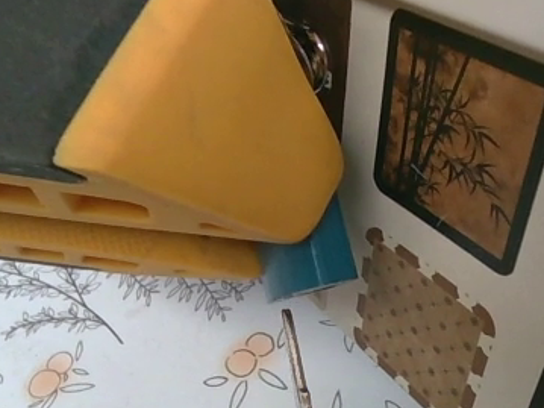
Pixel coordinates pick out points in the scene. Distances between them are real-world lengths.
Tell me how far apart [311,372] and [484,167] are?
0.108m

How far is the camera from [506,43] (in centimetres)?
6.6

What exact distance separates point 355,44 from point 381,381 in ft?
0.342

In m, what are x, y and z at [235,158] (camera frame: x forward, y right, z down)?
(0.076, -0.004, -0.006)

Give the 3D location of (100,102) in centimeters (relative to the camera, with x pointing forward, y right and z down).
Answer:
(6.3, -1.7, -1.0)

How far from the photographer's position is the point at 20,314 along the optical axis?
0.683 ft

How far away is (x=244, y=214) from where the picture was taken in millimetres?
79

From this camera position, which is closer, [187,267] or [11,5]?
[11,5]

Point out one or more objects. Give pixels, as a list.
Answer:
- single key [300,379]

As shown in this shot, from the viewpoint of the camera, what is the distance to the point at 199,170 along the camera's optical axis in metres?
0.071

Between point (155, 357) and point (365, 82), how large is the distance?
12.4cm

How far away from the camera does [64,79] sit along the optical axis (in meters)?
0.063

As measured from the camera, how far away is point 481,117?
7.5 centimetres

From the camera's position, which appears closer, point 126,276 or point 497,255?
point 497,255

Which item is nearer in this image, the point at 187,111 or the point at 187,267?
the point at 187,111

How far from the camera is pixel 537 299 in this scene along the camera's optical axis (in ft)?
0.247

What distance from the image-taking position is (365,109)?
0.095m

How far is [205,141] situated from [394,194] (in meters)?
0.037
